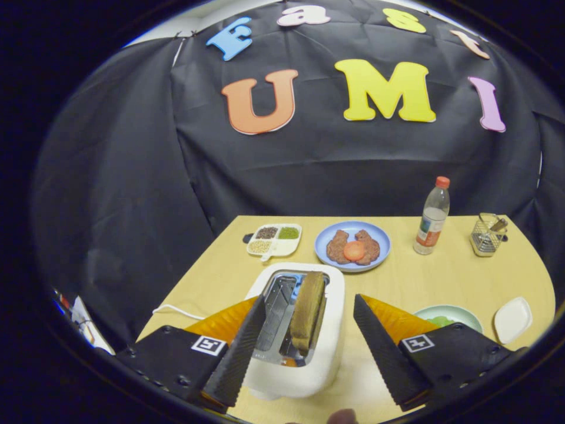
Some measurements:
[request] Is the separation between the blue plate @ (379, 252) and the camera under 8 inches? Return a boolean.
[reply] false
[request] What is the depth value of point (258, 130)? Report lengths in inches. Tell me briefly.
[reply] 27.1 inches or so.
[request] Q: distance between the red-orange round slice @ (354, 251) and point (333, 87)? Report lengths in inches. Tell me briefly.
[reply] Roughly 25.7 inches.
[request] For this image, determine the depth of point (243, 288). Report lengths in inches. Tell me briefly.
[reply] Somewhere near 17.1 inches.
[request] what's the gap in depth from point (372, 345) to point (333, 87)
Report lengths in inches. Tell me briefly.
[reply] Looks like 18.0 inches.
